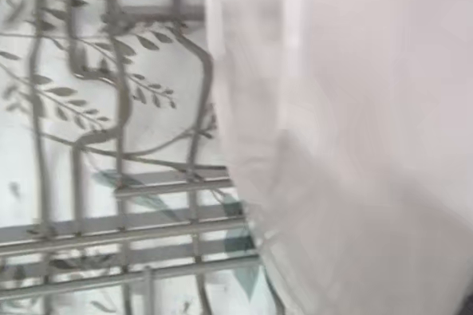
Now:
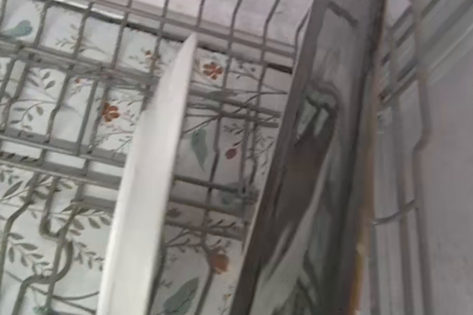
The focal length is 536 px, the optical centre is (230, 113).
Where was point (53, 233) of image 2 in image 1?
[93, 67]
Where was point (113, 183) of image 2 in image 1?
out of view
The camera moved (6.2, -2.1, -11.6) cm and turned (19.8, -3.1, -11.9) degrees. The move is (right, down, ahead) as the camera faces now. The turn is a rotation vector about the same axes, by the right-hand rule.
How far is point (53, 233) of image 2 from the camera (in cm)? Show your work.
Match in image 1: (93, 67)
Lens distortion: small, but non-square pixels can throw off triangulation
Estimated depth ≈ 34.2 cm
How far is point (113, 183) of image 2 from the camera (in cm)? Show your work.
Match in image 1: out of view, so can't triangulate
Estimated depth ≈ 37.0 cm
